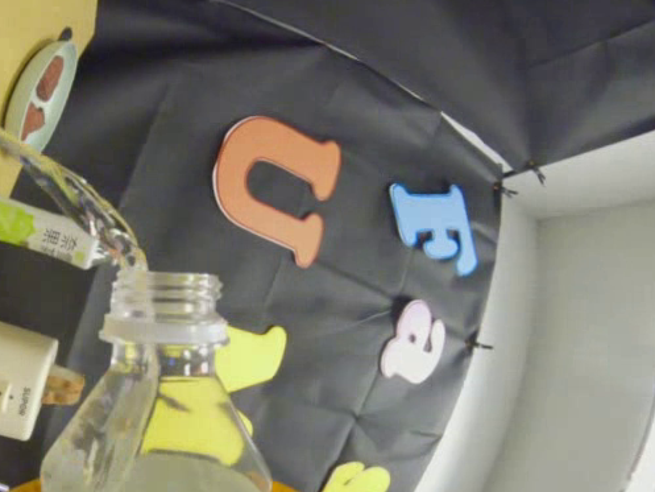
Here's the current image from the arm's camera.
> Now determine: the spot at [405, 228] or the small green-and-white packet at pixel [30, 227], which is farther from the camera?
(A) the spot at [405, 228]
(B) the small green-and-white packet at pixel [30, 227]
(A) the spot at [405, 228]
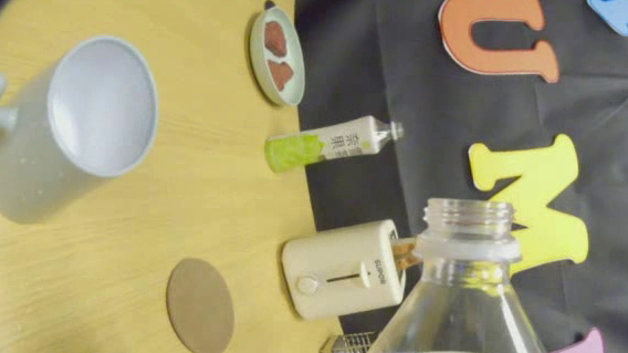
> Now determine: the round brown coaster at pixel [200, 307] or the spot at [512, 76], which is farther from the camera?
(A) the spot at [512, 76]
(B) the round brown coaster at pixel [200, 307]
(A) the spot at [512, 76]
